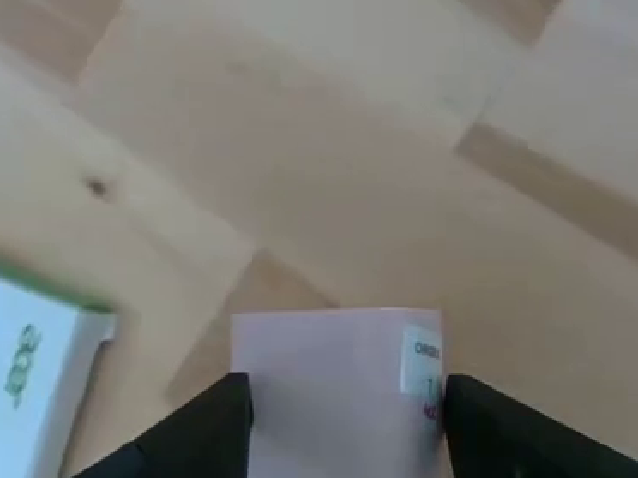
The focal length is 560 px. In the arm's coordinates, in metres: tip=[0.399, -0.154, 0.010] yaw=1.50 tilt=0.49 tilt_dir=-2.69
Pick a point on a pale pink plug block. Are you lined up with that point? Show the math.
Pale pink plug block: pixel (333, 418)
Spot straight below the gripper: (354, 402)
Gap right in the picture ~ -0.003 m
Gap up in the picture ~ -0.002 m
Picture right, in the arm's axes = (cos(yaw), sin(yaw)) = (cos(1.50), sin(1.50)) = (0.071, 0.997)
Picture up, in the arm's axes = (-sin(yaw), cos(yaw)) = (-0.997, 0.071)
Move = gap right * picture right + gap up * picture up = -0.003 * (0.071, 0.997) + (-0.002) * (-0.997, 0.071) = (0.002, -0.003) m
Target = tip + move = (0.399, -0.154) + (0.002, -0.003) = (0.401, -0.157) m
Length of the move = sqrt(0.002**2 + (-0.003)**2) = 0.004 m
Lined up (within 0.02 m)? 0.004 < 0.02, so yes
